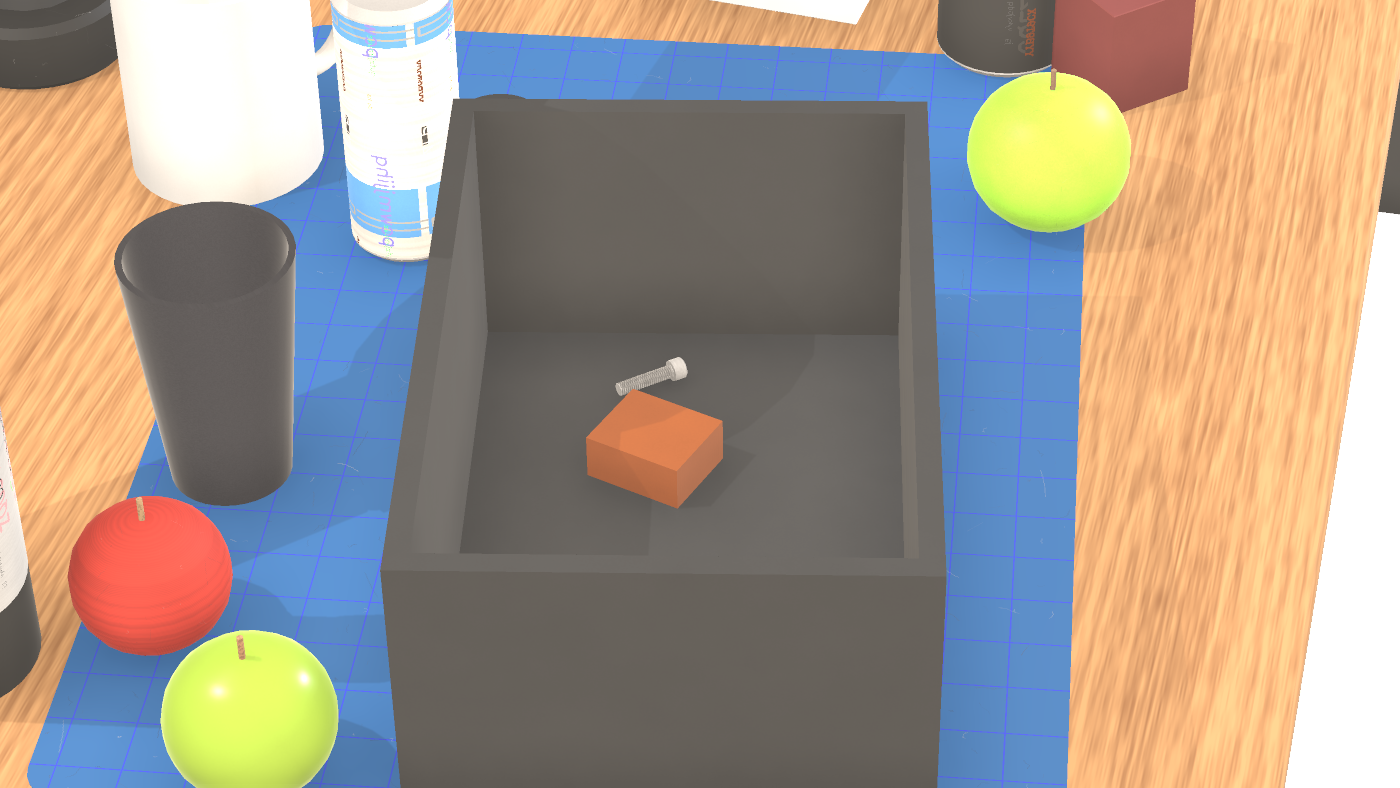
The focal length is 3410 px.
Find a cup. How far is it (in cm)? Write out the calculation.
Location: (216, 347)
Endpoints: (138, 353), (293, 353)
Apparent span = 293 - 138 = 155 px
Actual span: about 6.2 cm
Distance = focal length * actual span / apparent span = 3410 * 6.2 / 155 = 136.4 cm
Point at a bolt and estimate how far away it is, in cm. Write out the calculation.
Location: (654, 376)
Endpoints: (616, 389), (685, 365)
Apparent span = sqrt((685 - 616)^2 + (389 - 365)^2) = 73 px
Actual span: about 3.2 cm
Distance = focal length * actual span / apparent span = 3410 * 3.2 / 73 = 149.5 cm
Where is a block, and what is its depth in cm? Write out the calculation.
Location: (654, 448)
Endpoints: (597, 426), (712, 469)
Apparent span = sqrt((712 - 597)^2 + (469 - 426)^2) = 123 px
Actual span: about 5.1 cm
Distance = focal length * actual span / apparent span = 3410 * 5.1 / 123 = 141.4 cm
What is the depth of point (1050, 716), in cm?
131.4
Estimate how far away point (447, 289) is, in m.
1.333
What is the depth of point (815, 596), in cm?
120.6
